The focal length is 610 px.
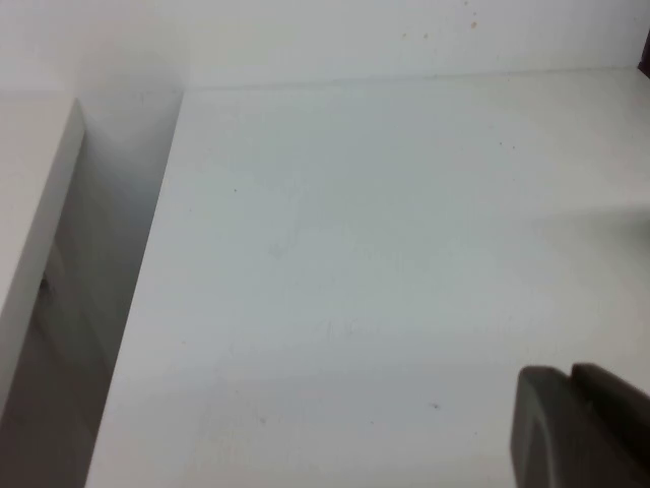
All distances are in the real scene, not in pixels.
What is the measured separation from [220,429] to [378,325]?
10.5cm

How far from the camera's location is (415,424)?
297 mm

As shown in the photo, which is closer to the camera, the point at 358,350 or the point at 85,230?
the point at 358,350

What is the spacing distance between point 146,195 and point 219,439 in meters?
0.430

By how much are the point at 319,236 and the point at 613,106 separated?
30.6cm

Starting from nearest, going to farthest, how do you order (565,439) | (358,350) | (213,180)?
(565,439) → (358,350) → (213,180)

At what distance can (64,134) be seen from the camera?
1.773 feet

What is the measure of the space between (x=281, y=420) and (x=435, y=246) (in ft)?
0.528

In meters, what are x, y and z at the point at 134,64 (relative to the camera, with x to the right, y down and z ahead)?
(-0.173, -0.174, 0.572)

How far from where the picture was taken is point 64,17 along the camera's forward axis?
0.541 meters

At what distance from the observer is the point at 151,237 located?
1.371 ft

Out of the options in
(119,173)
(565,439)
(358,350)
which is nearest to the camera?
(565,439)

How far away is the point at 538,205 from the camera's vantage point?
0.427m

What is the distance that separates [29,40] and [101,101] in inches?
3.07

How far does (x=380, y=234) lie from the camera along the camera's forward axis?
41.1cm

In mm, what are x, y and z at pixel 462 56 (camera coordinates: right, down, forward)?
(133, -184, 581)

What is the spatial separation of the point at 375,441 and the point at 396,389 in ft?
0.106

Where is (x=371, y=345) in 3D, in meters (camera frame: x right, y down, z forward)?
(0.027, 0.051, 0.336)

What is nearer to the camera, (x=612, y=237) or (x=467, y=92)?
(x=612, y=237)

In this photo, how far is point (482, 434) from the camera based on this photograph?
29.2 cm

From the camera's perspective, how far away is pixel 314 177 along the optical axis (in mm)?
467

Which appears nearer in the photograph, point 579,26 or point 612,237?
point 612,237

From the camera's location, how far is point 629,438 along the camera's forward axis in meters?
0.087
